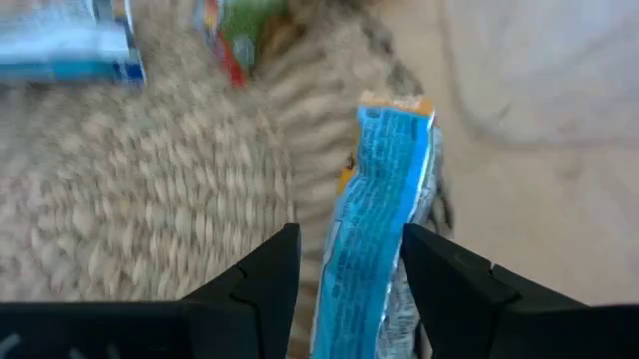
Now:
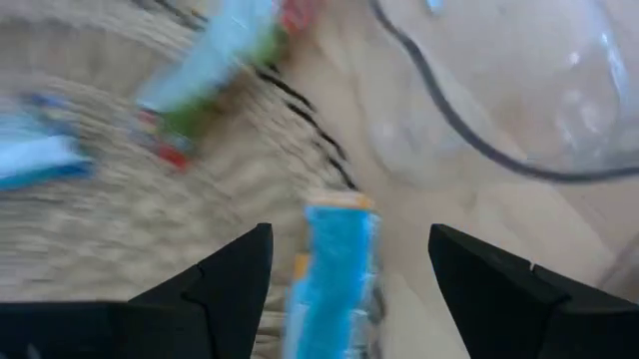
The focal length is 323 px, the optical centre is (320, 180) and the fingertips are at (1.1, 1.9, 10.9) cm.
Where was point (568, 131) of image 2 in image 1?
out of view
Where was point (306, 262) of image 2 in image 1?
[351, 176]
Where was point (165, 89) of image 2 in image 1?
out of view
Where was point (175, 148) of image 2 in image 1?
[234, 55]
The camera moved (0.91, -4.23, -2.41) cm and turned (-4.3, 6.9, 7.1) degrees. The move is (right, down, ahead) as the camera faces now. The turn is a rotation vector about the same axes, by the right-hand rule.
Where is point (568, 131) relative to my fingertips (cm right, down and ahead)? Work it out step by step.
Match in image 1: out of view, so can't triangulate
Depth ≈ 17.5 cm
Right of the camera ≈ 13.6 cm
Down from the camera ≈ -2.7 cm
Offset = (right, down, depth) - fingertips = (13.6, -2.7, 17.5) - (1.1, 1.9, 10.9) = (12.5, -4.6, 6.6) cm
Would the fingertips close on that exact spot? no
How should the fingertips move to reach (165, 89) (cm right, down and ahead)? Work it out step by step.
Match in image 1: out of view, so can't triangulate
Depth ≈ 13.6 cm
Right of the camera = (x - centre x) · depth / focal length = (165 - 320) · 13.6 / 323 = -6.5 cm
Down from the camera = (y - centre y) · depth / focal length = (89 - 180) · 13.6 / 323 = -3.8 cm
Offset = (right, down, depth) - fingertips = (-6.5, -3.8, 13.6) - (1.1, 1.9, 10.9) = (-7.6, -5.7, 2.7) cm
Would the fingertips close on that exact spot? no
